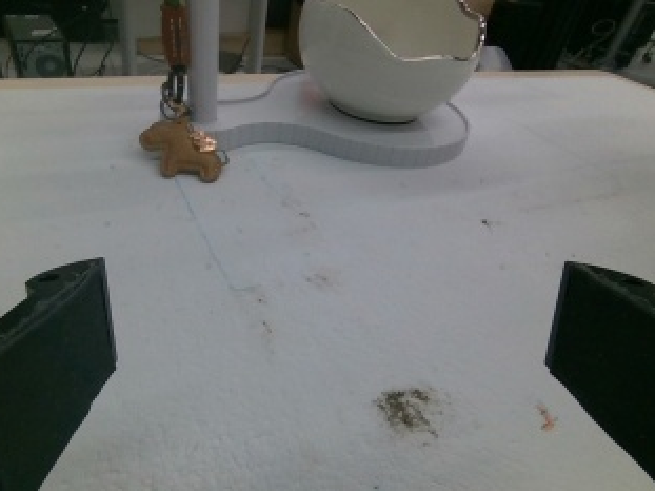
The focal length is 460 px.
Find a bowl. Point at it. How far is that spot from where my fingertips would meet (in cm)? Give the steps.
Where the fingertips would meet: pixel (323, 283), depth ≈ 11.4 cm
Bowl: pixel (371, 62), depth ≈ 30.2 cm
Ahead = object depth − fingertip depth = 30.2 − 11.4 = 18.8 cm
Right of the fingertips ≈ 4.8 cm
Down from the fingertips ≈ -13.4 cm
Distance = √(ahead² + right² + down²) = √(18.8² + 4.8² + (-13.4)²) = 23.6 cm
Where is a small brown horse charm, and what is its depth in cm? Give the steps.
Location: (186, 144)
Edges: (139, 142), (216, 154)
Size in pixels = √((216 − 139)² + (154 − 142)²) = 78 px
True size ≈ 4.9 cm
Depth = focal length × true size / size in pixels = 460 × 4.9 / 78 = 28.9 cm
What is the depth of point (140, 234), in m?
0.232
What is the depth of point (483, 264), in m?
0.248
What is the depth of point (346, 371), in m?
0.181
